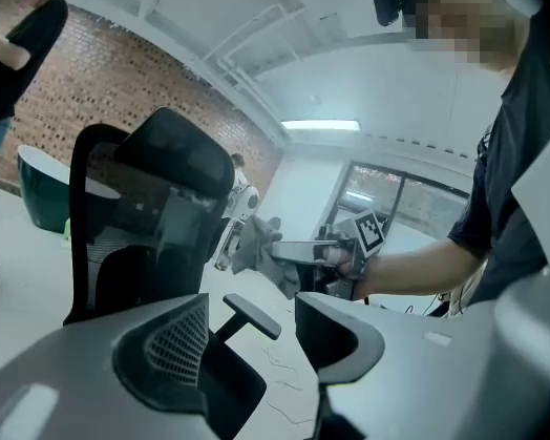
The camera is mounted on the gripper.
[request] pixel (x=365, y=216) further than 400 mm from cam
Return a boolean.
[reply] False
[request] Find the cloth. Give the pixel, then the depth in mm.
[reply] (x=262, y=253), 208 mm
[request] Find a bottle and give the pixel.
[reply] No bottle in view.
